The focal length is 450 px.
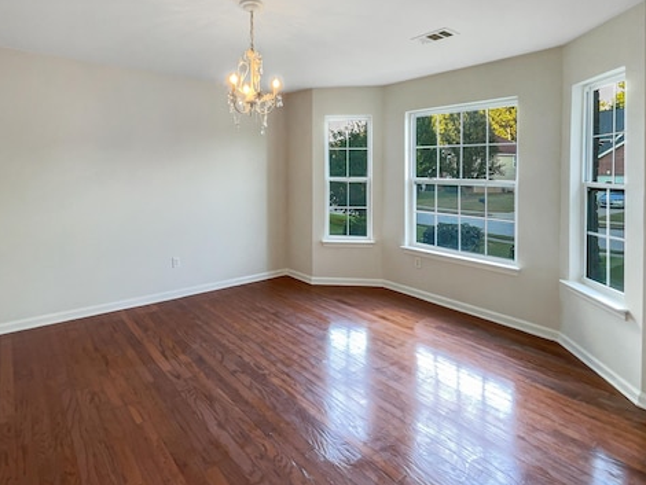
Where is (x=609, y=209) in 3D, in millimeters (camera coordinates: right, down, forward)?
(2190, -243, 3630)

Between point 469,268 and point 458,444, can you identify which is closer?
point 458,444

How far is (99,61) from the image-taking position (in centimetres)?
446

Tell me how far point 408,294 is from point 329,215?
150 cm

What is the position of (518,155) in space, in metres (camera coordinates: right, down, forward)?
(1.87, -0.82, 4.51)

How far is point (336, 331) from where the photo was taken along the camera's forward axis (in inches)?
170

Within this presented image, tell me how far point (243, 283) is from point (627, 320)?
4.26 m

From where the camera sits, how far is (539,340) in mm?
4200

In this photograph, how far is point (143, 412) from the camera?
8.98 ft

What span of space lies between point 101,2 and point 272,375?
285 centimetres

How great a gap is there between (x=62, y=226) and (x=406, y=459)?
155 inches

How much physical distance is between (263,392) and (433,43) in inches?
126

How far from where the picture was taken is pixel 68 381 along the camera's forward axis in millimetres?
3145

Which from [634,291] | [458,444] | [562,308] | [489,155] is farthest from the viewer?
[489,155]

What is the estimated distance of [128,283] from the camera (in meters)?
4.96

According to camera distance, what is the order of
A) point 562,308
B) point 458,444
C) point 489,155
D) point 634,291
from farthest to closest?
point 489,155, point 562,308, point 634,291, point 458,444

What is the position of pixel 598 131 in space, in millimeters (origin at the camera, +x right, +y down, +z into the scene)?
(2177, -873, 3786)

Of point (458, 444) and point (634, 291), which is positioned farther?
point (634, 291)

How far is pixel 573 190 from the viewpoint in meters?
3.95

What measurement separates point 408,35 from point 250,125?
8.97 feet

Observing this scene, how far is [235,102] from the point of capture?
3.42 metres

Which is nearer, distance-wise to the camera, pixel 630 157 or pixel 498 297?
pixel 630 157

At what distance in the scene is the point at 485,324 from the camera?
15.1 feet
